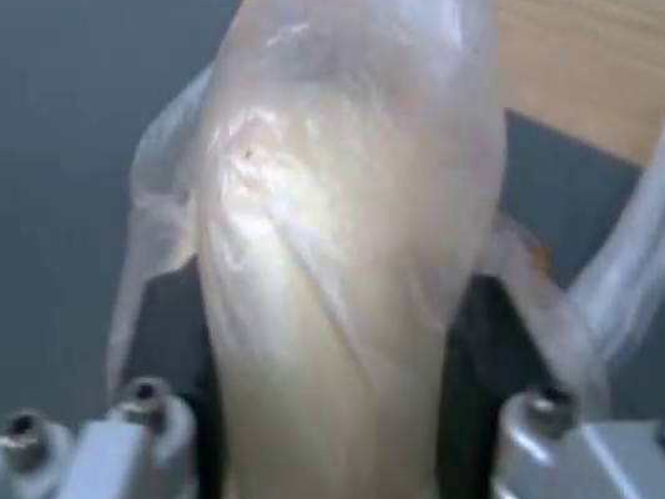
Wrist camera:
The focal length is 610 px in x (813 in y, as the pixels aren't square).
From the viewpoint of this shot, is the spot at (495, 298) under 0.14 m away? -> Yep
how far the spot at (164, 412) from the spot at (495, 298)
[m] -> Roughly 0.057 m
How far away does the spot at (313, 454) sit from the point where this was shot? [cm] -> Roughly 9.6 cm
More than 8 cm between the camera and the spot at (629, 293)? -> Yep
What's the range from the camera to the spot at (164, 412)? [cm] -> Roughly 8.1 cm
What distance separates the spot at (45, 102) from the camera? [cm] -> Roughly 20.2 cm
